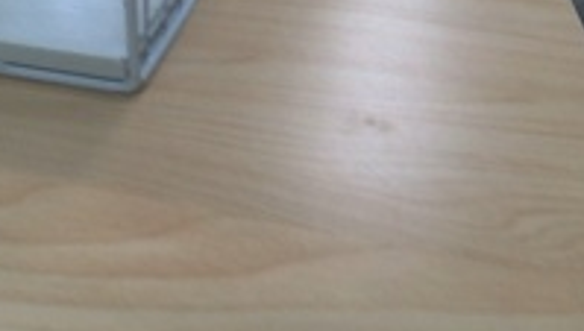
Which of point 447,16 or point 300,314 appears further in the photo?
point 447,16

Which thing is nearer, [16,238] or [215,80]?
[16,238]

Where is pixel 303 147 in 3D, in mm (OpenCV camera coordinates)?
(4, -6, 231)

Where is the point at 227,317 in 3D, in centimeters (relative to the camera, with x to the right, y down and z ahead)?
(-1.8, 4.1, 17.2)

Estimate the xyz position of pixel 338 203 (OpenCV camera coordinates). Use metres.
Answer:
(0.015, 0.012, 0.210)

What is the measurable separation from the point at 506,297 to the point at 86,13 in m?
0.193

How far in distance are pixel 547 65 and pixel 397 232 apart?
0.440 ft

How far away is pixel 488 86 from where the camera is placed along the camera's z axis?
10.78 inches

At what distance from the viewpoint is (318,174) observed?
220mm

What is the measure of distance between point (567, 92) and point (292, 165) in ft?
0.421

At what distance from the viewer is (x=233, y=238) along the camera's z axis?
19.4 cm

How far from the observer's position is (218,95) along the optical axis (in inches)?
9.85

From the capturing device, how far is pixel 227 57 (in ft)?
0.893

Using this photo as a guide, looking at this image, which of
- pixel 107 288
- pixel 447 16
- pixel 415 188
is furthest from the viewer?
pixel 447 16

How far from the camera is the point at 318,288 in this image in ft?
0.600

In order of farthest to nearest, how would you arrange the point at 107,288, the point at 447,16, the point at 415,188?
the point at 447,16, the point at 415,188, the point at 107,288

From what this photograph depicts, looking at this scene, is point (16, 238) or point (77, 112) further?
point (77, 112)

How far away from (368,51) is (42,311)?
181 millimetres

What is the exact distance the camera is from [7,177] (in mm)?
204

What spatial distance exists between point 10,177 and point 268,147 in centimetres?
8.9

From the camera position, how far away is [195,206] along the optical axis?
0.666ft

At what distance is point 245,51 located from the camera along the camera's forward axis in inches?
10.94
